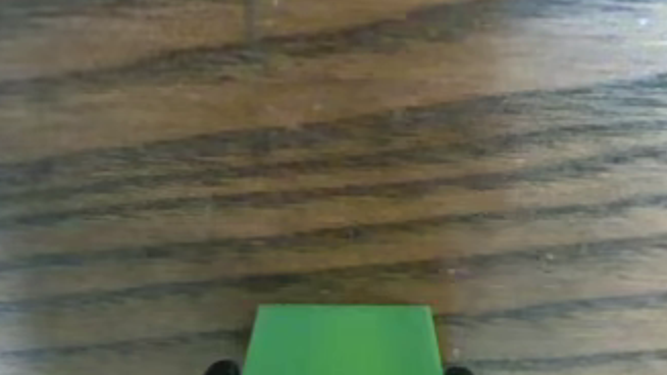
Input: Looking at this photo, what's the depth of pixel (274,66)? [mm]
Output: Roughly 86 mm from the viewpoint.
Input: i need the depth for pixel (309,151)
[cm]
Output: Maybe 9.1 cm.
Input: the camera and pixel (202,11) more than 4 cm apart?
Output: Yes
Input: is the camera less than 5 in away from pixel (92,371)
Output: Yes
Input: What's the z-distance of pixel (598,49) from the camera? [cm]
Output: I'd estimate 8.4 cm.
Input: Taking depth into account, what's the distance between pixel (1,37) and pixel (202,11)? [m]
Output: About 0.027 m.
